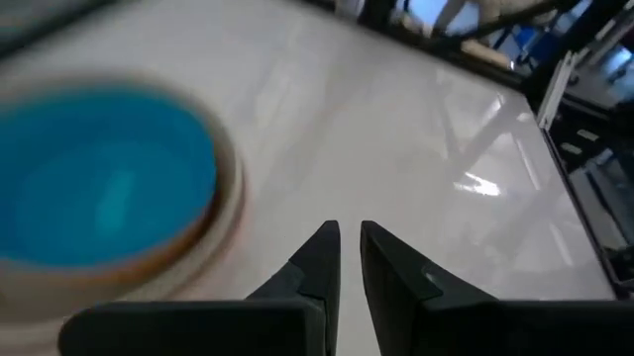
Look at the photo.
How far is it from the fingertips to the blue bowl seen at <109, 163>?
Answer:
18.9 cm
